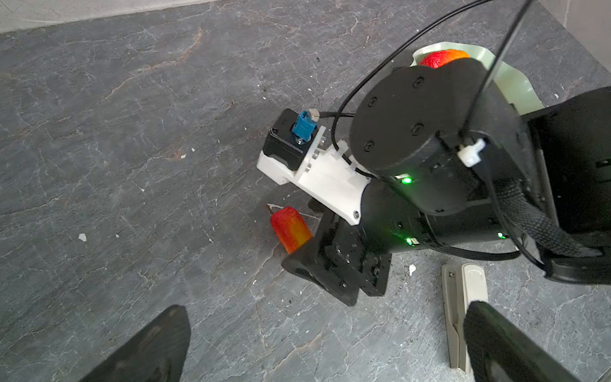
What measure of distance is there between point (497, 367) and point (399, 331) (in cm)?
27.3

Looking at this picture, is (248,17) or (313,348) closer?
(313,348)

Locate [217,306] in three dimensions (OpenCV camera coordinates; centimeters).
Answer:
(-9.2, 11.3, 32.7)

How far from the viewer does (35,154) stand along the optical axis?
14.42 inches

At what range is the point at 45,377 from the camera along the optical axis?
297 millimetres

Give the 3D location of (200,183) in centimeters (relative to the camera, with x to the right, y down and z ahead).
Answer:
(-12.9, -1.1, 37.1)

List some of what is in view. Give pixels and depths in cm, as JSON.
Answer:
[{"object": "red-and-yellow fruit", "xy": [291, 228], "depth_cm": 32.4}]

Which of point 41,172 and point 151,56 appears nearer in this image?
point 41,172

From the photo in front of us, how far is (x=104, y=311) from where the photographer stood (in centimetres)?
31.8

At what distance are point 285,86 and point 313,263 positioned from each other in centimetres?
29.9

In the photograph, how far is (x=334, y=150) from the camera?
0.235 meters

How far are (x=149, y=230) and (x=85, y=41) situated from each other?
299mm

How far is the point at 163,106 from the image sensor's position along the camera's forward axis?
405 mm

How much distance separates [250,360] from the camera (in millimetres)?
312

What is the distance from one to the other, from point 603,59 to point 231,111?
0.792m

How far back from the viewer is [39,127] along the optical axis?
0.379 m

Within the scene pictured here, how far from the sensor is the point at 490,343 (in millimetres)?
83

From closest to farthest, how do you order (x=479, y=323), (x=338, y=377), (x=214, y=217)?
(x=479, y=323), (x=338, y=377), (x=214, y=217)
